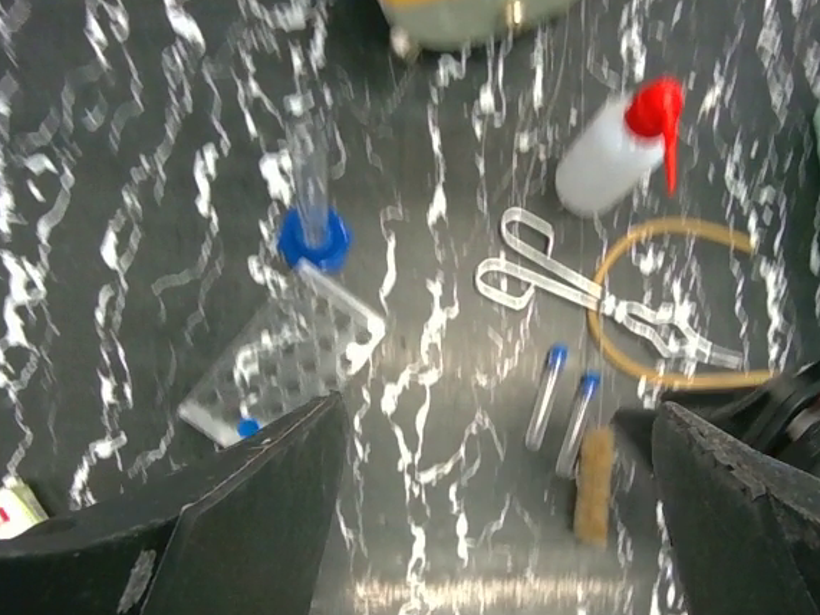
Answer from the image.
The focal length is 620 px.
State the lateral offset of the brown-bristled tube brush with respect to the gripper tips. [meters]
right 0.07

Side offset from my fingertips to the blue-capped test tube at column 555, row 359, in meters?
right 0.04

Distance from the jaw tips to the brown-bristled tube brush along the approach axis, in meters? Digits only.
0.14

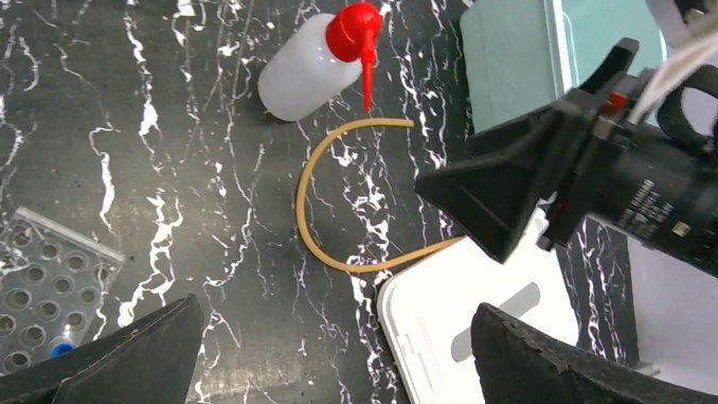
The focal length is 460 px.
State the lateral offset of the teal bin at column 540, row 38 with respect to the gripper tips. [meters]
right 0.21

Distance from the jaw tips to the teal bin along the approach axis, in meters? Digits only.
0.39

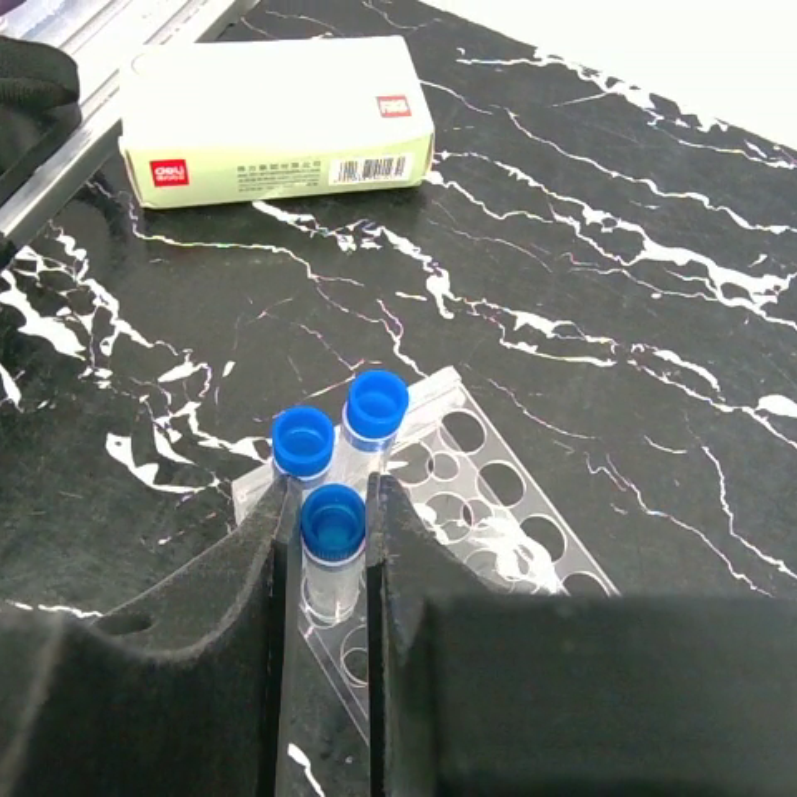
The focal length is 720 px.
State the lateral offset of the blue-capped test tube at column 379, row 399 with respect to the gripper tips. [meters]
right 0.01

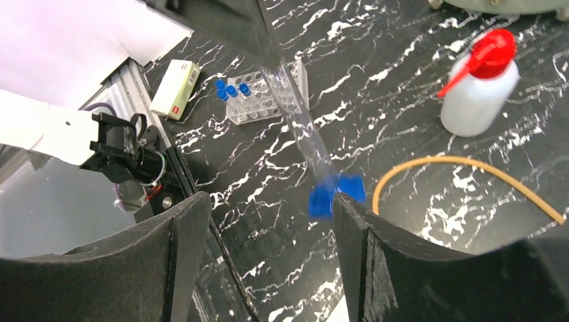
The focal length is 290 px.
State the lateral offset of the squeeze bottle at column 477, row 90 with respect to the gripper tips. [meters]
right 0.20

